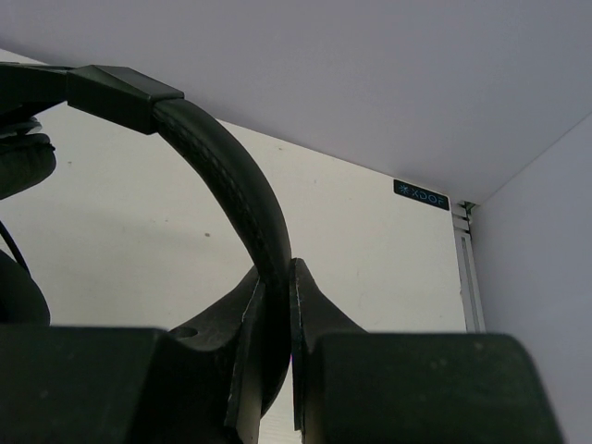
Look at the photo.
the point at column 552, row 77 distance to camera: 46.8 centimeters.
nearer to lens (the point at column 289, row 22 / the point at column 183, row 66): The point at column 289, row 22.
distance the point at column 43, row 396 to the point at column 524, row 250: 63.2 centimeters.
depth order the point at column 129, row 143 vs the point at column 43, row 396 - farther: The point at column 129, row 143.
